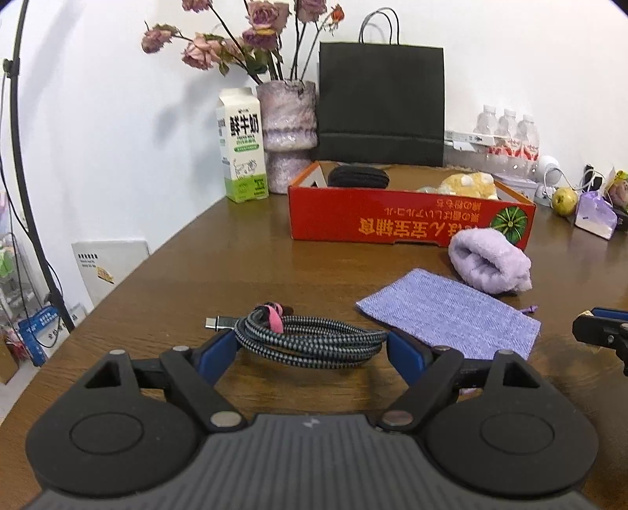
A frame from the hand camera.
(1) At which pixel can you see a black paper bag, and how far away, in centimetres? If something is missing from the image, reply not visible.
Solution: (381, 102), 50 cm
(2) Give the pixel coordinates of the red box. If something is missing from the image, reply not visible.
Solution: (393, 228)
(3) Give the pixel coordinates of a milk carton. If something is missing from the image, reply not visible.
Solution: (241, 145)
